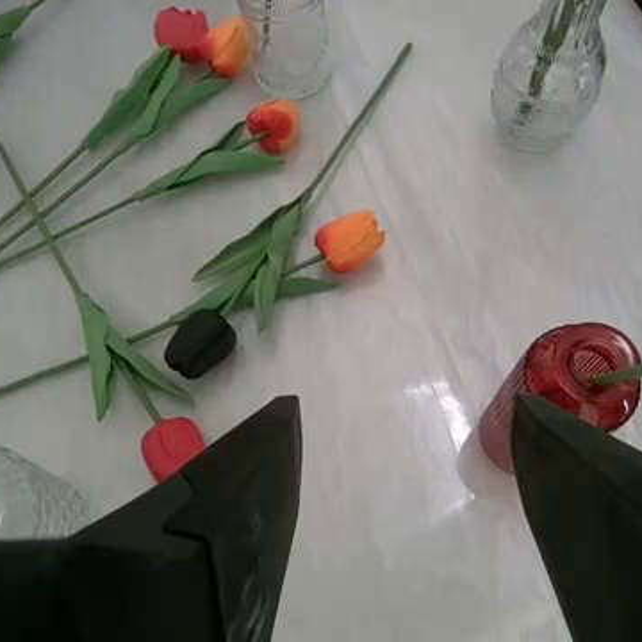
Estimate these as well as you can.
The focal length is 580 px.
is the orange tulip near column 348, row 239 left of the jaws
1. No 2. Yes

2

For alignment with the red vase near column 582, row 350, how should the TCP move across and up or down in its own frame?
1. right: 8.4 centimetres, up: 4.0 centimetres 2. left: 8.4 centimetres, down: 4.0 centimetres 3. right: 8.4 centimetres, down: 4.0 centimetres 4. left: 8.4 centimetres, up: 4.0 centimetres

3

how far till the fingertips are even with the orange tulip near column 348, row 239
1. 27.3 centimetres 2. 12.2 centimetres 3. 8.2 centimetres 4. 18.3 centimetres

1

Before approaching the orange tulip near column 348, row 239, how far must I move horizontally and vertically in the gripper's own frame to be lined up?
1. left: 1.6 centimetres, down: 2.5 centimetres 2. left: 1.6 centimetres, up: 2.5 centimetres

1

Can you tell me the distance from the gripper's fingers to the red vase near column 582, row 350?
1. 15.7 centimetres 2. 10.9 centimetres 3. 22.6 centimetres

1

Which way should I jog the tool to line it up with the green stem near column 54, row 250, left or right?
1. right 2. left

2

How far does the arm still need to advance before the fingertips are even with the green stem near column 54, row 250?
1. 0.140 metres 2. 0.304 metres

2

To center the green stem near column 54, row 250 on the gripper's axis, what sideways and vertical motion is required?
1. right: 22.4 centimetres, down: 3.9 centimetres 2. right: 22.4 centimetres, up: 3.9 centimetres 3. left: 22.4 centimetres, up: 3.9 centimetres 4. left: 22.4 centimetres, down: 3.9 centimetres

4

